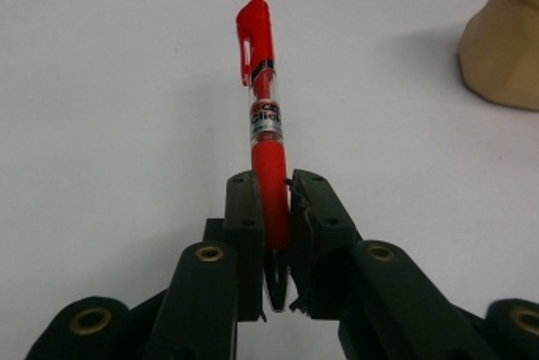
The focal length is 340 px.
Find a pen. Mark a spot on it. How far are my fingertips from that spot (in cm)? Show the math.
Where the fingertips would meet: at (271, 211), depth ≈ 11.4 cm
Pen: at (255, 29), depth ≈ 14.9 cm
Ahead = object depth - fingertip depth = 14.9 - 11.4 = 3.5 cm
Right of the fingertips ≈ -0.4 cm
Down from the fingertips ≈ -7.7 cm
Total distance = √(ahead² + right² + down²) = √(3.5² + (-0.4)² + (-7.7)²) = 8.5 cm
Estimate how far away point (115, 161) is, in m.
0.185
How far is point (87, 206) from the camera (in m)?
0.169
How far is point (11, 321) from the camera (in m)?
0.139
